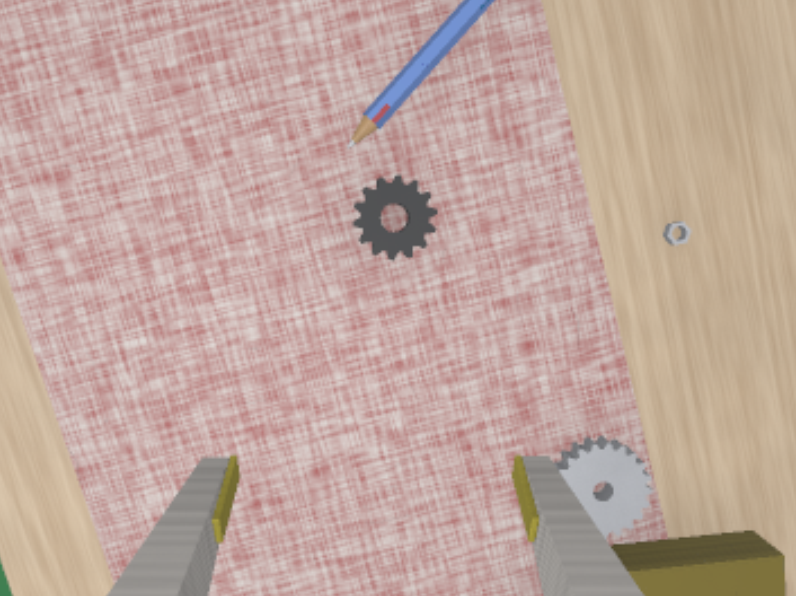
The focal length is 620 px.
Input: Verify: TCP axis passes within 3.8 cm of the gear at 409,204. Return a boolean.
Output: true
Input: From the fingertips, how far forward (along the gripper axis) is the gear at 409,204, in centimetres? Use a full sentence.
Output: The gripper's remaining advance to be level with the gear at 409,204 is 13.4 cm.
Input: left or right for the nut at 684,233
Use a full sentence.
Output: The lateral correction needed for the nut at 684,233 is to the right.
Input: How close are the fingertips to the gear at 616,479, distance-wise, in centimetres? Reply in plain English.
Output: Straight-line range from the fingertips to the gear at 616,479: 17.5 cm.
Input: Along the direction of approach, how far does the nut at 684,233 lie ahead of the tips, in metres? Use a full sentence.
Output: The axial distance from the jaws to the nut at 684,233 is 0.145 m.
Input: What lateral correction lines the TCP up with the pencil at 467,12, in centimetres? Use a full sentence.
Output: The side-to-side move that centers the gripper on the pencil at 467,12 is 3.8 cm right.
